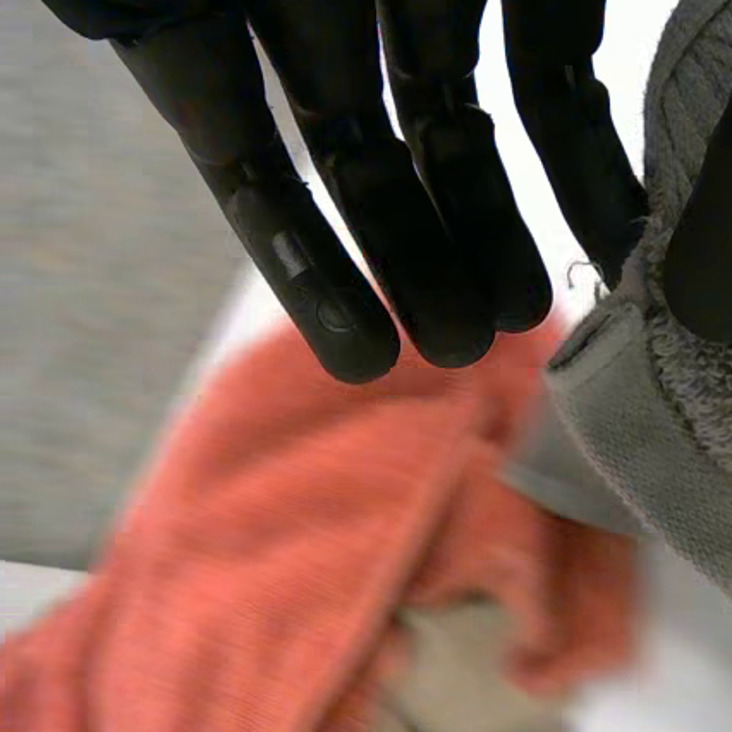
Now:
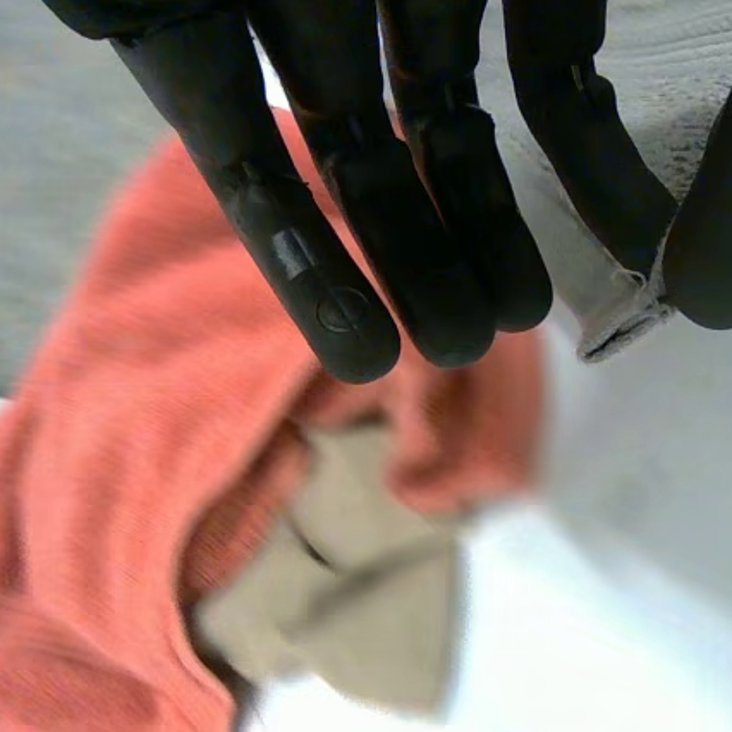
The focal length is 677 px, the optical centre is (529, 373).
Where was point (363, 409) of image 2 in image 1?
[465, 592]
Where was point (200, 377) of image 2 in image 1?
[297, 569]
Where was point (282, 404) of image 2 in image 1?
[387, 592]
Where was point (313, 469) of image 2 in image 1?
[415, 655]
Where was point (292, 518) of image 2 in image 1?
[398, 705]
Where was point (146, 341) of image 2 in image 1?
[240, 536]
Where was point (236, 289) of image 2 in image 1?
[329, 480]
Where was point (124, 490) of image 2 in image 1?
[224, 688]
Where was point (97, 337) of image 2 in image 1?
[189, 534]
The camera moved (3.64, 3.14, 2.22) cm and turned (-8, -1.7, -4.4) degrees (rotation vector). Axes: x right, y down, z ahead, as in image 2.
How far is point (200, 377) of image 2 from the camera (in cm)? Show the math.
Same point in image 1: (297, 569)
Lens distortion: small
Corrected for the turn = (297, 569) rotated by (8, 1.7, 4.4) degrees = (315, 452)
Shift in x = 315 - 200 = 115 px
Pixels from centre = 315 - 529 = -214 px
Depth = (focal length * move right - pixels from centre * move ahead) / shift = (677 * 3.64 - (-214) * 2.22) / 115 = (2464.28 - (-475.08)) / 115 = 2939.36 / 115 = 25.6 cm
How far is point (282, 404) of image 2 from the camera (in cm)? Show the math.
Same point in image 1: (387, 592)
Lens distortion: small
Corrected for the turn = (387, 592) rotated by (8, 1.7, 4.4) degrees = (400, 480)
Shift in x = 400 - 282 = 118 px
Pixels from centre = 400 - 529 = -129 px
Depth = (focal length * move right - pixels from centre * move ahead) / shift = (677 * 3.64 - (-129) * 2.22) / 118 = (2464.28 - (-286.38)) / 118 = 2750.66 / 118 = 23.3 cm
